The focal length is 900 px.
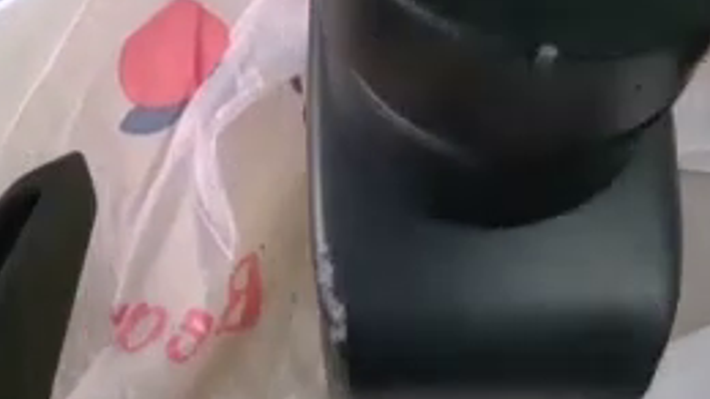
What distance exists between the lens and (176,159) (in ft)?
0.580

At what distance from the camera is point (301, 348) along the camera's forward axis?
179 millimetres

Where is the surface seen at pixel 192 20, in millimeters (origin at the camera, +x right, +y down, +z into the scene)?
(-33, -36, 181)

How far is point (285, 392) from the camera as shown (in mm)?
176

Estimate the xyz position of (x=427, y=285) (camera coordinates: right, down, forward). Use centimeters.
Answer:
(0.7, 0.9, 8.9)

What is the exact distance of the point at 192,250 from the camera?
6.89 inches

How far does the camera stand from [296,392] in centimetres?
17.6

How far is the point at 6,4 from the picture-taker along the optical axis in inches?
6.64

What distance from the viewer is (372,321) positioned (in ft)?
0.293

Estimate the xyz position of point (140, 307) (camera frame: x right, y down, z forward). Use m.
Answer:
(-0.042, 0.021, 0.176)

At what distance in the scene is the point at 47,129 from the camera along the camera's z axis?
0.184 metres

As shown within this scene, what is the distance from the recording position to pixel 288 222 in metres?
0.179
